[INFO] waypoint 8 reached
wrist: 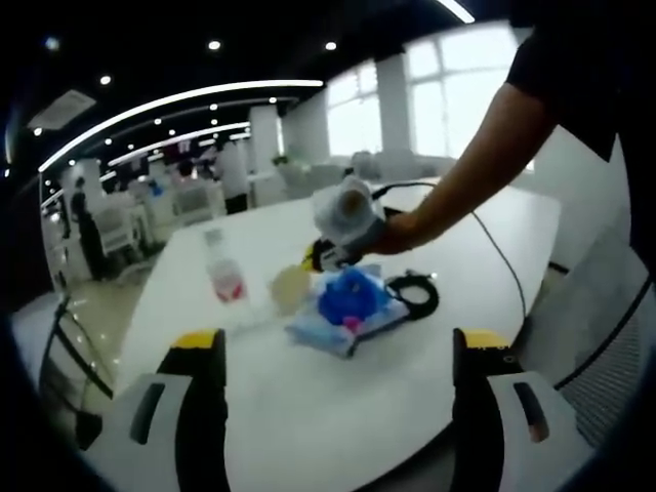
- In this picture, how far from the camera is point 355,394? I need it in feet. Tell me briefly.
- Roughly 0.7 feet from the viewpoint.
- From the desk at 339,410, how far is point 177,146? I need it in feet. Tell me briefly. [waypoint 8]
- Around 11.5 feet.
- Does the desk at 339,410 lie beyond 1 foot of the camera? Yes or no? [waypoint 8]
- No.
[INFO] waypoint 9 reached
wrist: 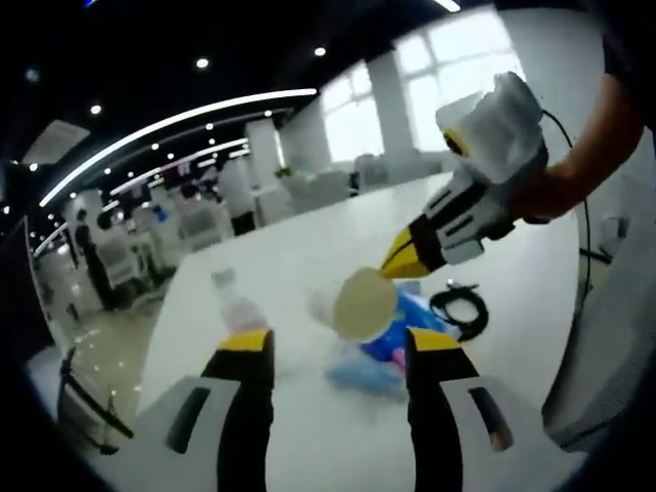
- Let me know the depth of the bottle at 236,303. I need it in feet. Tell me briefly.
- Roughly 0.7 feet.
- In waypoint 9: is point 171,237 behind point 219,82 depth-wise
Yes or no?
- Yes.
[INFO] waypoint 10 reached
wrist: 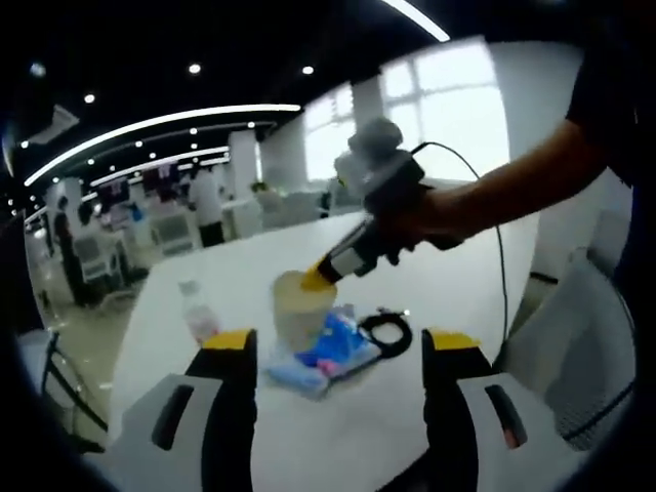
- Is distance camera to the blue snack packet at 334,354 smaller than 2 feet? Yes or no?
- Yes.
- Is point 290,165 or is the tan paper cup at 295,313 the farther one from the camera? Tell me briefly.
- point 290,165
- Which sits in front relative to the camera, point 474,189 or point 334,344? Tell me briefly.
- That's point 474,189.
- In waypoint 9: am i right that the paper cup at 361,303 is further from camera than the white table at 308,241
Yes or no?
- No.
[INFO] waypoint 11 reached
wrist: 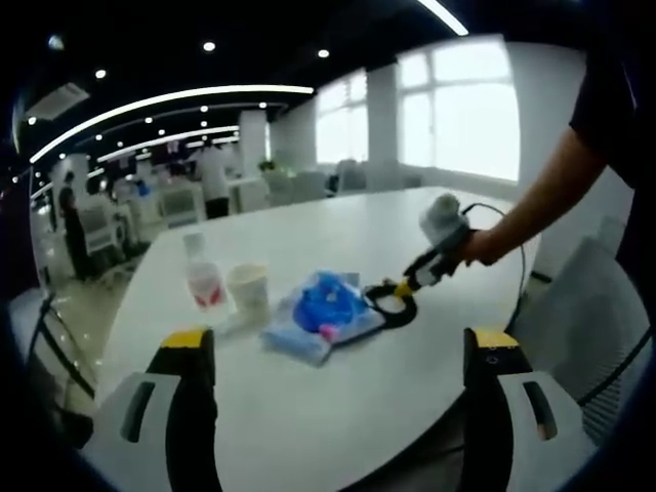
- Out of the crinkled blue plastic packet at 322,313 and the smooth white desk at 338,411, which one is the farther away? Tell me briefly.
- The crinkled blue plastic packet is deeper.
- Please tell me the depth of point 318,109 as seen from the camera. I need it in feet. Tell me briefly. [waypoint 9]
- 14.5 feet from the camera.
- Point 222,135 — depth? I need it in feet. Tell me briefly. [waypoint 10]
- 16.9 feet from the camera.
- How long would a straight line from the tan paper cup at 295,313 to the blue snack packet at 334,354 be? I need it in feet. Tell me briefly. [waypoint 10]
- My estimate is 0.5 feet.
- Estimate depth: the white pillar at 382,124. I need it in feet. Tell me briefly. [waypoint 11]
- 9.9 feet or so.
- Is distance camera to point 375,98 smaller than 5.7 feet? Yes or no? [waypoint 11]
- No.
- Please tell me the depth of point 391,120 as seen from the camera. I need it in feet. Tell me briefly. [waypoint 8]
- About 9.8 feet from the camera.
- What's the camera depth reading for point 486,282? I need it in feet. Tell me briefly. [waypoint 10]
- 1.6 feet from the camera.
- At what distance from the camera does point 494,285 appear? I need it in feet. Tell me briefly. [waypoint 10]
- 1.6 feet or so.
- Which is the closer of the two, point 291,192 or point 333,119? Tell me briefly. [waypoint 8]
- Point 291,192 is the nearer one.
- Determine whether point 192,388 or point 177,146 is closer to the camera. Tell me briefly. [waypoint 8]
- Point 192,388 is closer to the camera.
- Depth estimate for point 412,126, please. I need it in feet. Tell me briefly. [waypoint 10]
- About 8.3 feet.
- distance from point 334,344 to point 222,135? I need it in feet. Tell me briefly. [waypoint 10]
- Looks like 21.9 feet.
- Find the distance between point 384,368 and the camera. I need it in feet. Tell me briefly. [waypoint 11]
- Somewhere near 0.8 feet.
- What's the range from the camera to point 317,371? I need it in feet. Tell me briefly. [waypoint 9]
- That's 0.9 feet.
